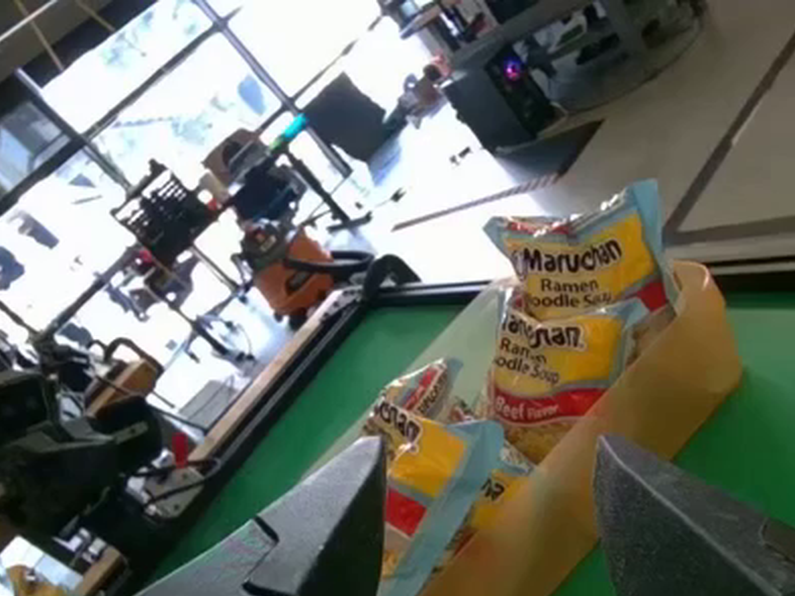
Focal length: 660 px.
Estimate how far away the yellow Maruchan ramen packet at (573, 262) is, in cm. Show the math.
Actual size: about 9.4 cm
Edges: (518, 274), (662, 243)
Size in pixels = sqrt((662 - 518)^2 + (274 - 243)^2) = 147 px
Depth = focal length * actual size / size in pixels = 660 * 9.4 / 147 = 42.2 cm
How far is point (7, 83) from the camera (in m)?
3.913
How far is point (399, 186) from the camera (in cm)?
448.9
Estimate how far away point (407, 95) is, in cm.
462.6
